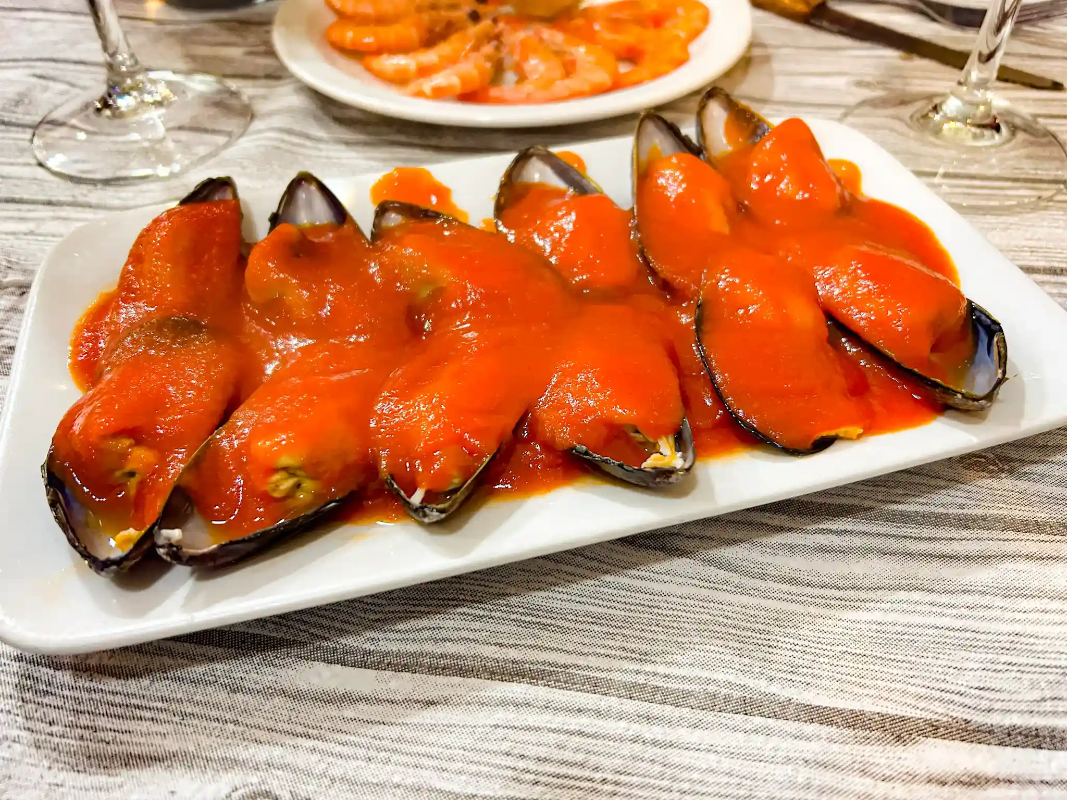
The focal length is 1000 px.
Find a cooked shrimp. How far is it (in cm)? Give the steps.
Position in the image: (579, 72)
Opposite edges: (484, 101), (612, 55)
Size in the image = sqrt((612 - 484)^2 + (101 - 55)^2) = 136 px
True size: about 5.0 cm
Depth = focal length * true size / size in the image = 1000 * 5.0 / 136 = 36.8 cm
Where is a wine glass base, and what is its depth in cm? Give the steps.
Position in the image: (143, 132)
Opposite edges: (34, 153), (250, 109)
Size in the image = sqrt((250 - 34)^2 + (153 - 109)^2) = 220 px
True size: about 8.2 cm
Depth = focal length * true size / size in the image = 1000 * 8.2 / 220 = 37.3 cm
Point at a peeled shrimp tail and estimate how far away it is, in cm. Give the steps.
Position in the image: (395, 32)
Opposite edges: (326, 40), (470, 21)
Size in the image = sqrt((470 - 326)^2 + (40 - 21)^2) = 145 px
True size: about 5.5 cm
Depth = focal length * true size / size in the image = 1000 * 5.5 / 145 = 37.9 cm
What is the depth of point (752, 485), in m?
0.236
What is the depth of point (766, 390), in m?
0.248
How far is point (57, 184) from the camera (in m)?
0.352
